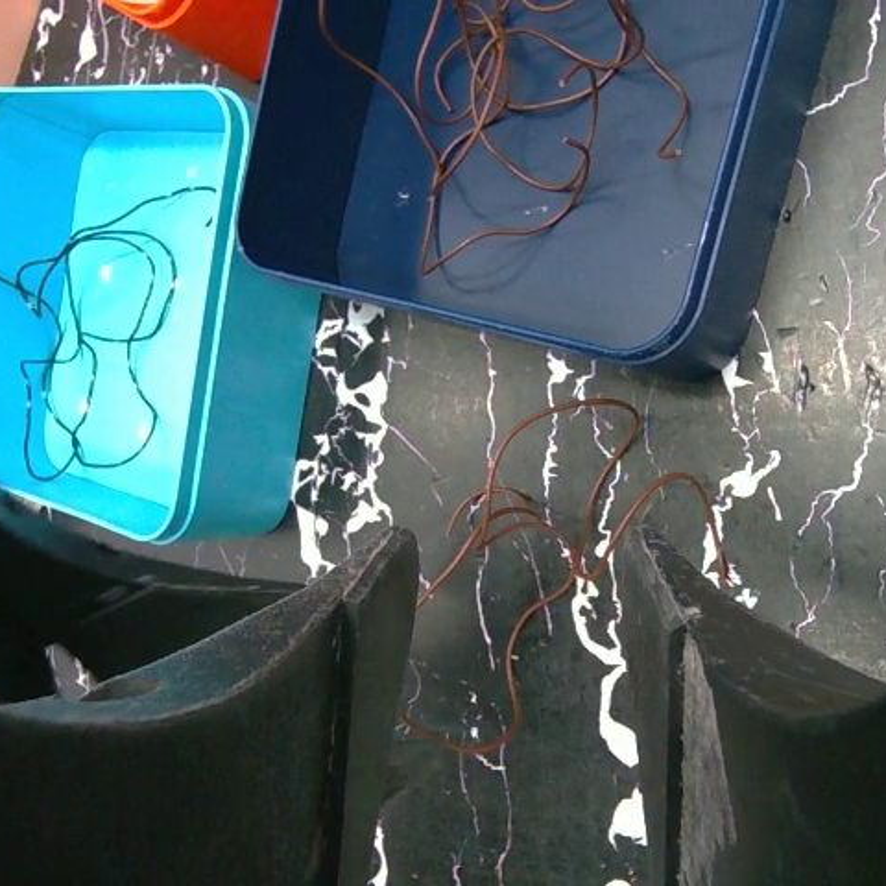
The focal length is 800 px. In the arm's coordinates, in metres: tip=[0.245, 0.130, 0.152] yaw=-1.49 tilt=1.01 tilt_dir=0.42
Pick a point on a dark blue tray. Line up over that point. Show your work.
Dark blue tray: pixel (641, 259)
Spot straight below the gripper: (724, 519)
Gap right in the picture ≈ -0.027 m
Gap up in the picture ≈ 0.092 m
Picture right, in the arm's axes = (cos(yaw), sin(yaw)) = (cos(-1.49), sin(-1.49)) = (0.081, -0.997)
Picture up, in the arm's axes = (-sin(yaw), cos(yaw)) = (0.997, 0.081)
Move = gap right · picture right + gap up · picture up = -0.027 · (0.081, -0.997) + 0.092 · (0.997, 0.081) = (0.090, 0.034) m
New position = tip + move = (0.245, 0.130) + (0.090, 0.034) = (0.335, 0.164) m
Length of the move = √(0.090² + 0.034²) = 0.096 m
Lined up to begin with (within 0.02 m)? 0.096 ≥ 0.02, so no
